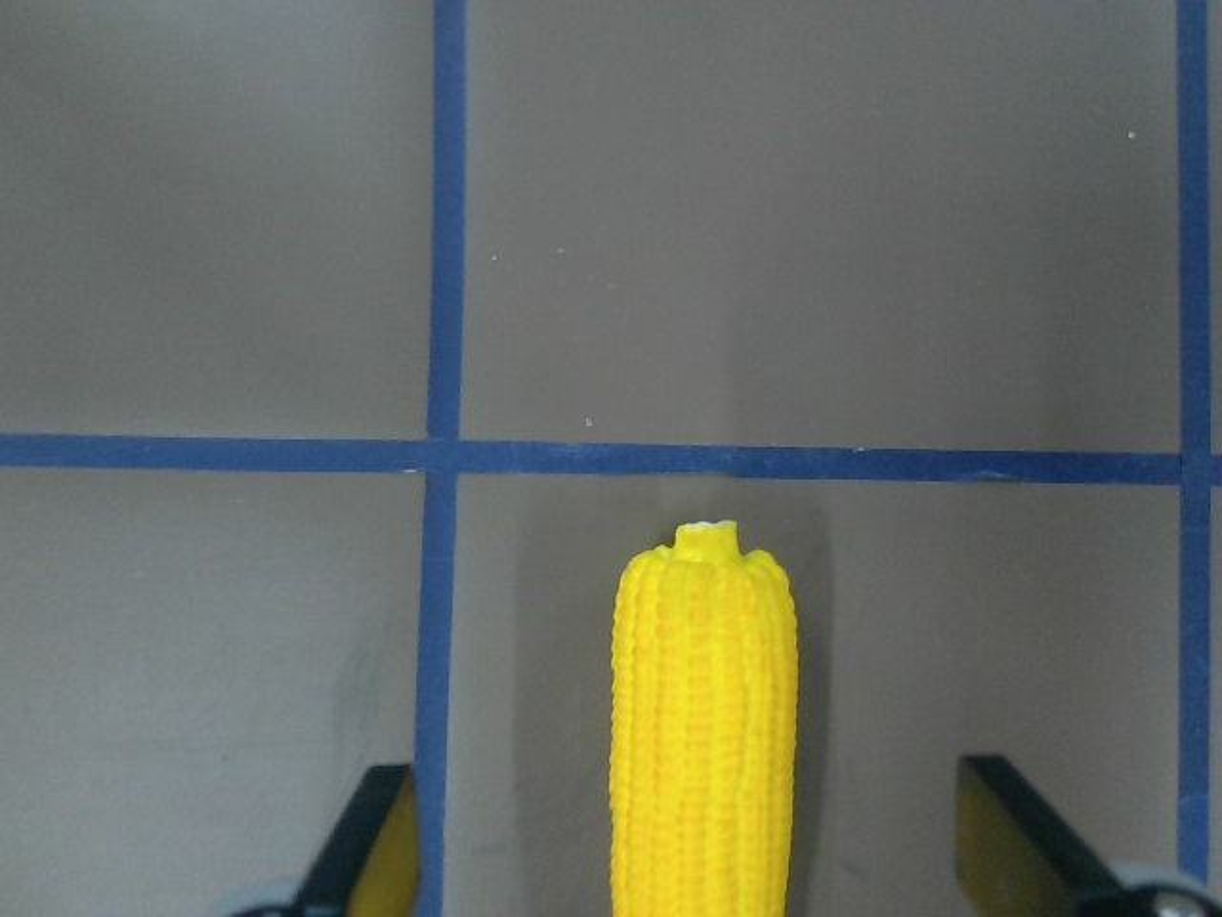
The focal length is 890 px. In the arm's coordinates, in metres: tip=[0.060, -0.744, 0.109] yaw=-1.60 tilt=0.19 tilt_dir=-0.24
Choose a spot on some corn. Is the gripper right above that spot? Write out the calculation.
Corn: at (707, 625)
Going straight down, the gripper lands at: (653, 707)
Offset right in the picture: about 0.013 m
Offset up in the picture: about 0.020 m
Picture right, in the arm's axes = (cos(yaw), sin(yaw)) = (cos(-1.60), sin(-1.60)) = (-0.029, -1.000)
Picture up, in the arm's axes = (-sin(yaw), cos(yaw)) = (1.000, -0.029)
Move = offset right * picture right + offset up * picture up = 0.013 * (-0.029, -1.000) + 0.020 * (1.000, -0.029) = (0.020, -0.014) m
Goal = tip + move = (0.060, -0.744) + (0.020, -0.014) = (0.080, -0.758) m
Length of the move = sqrt(0.020^2 + (-0.014)^2) = 0.024 m
Lined up (within 0.02 m)? 0.024 >= 0.02, so no
